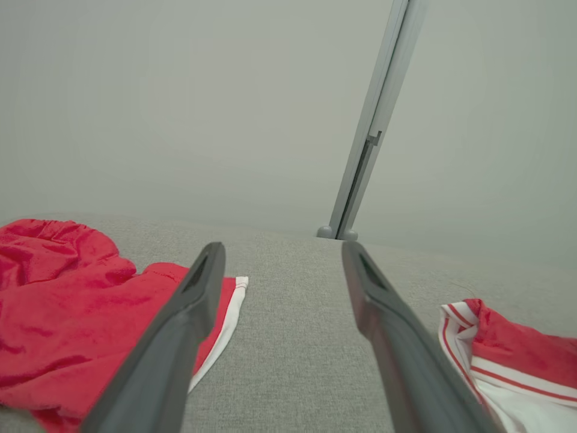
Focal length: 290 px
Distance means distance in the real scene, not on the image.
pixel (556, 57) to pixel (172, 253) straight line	88.4 centimetres
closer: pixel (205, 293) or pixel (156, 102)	pixel (205, 293)
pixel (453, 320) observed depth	26.2 centimetres
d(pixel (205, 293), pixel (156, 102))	65.1 centimetres
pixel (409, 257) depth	43.9 centimetres
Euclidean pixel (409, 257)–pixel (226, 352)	32.0 centimetres
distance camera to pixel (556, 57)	63.6 centimetres
